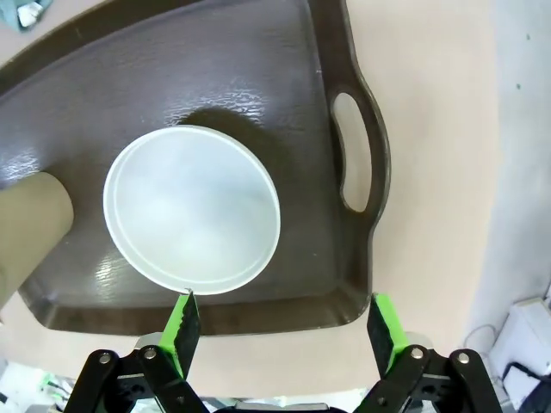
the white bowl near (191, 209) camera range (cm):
23.3
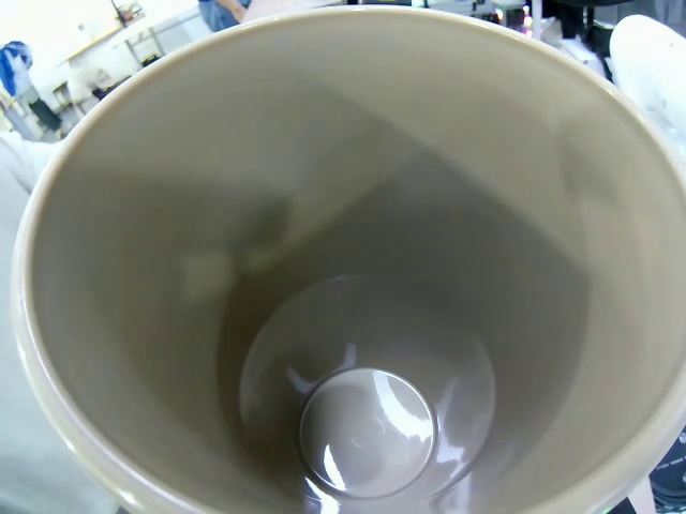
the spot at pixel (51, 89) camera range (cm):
301.9
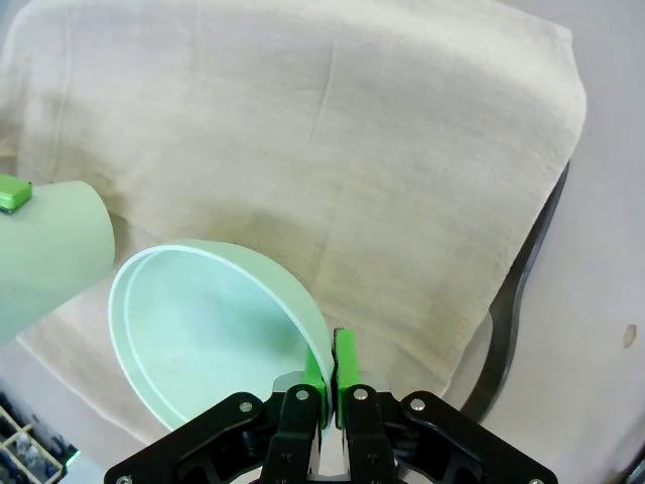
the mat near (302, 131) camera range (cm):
17.5
